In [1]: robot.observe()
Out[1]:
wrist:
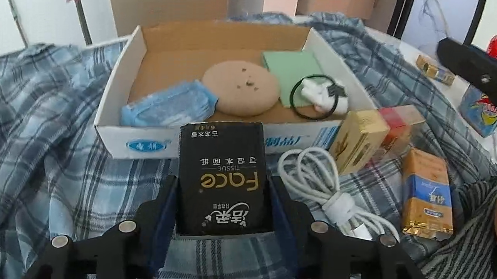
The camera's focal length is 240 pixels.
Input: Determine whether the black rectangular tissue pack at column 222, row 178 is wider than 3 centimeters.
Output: yes
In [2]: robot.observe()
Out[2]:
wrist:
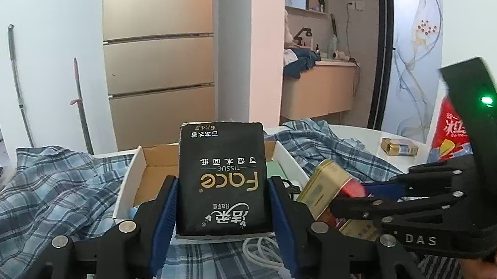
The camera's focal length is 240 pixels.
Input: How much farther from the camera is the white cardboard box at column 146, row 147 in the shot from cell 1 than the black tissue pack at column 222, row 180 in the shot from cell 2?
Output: 6.2 centimeters
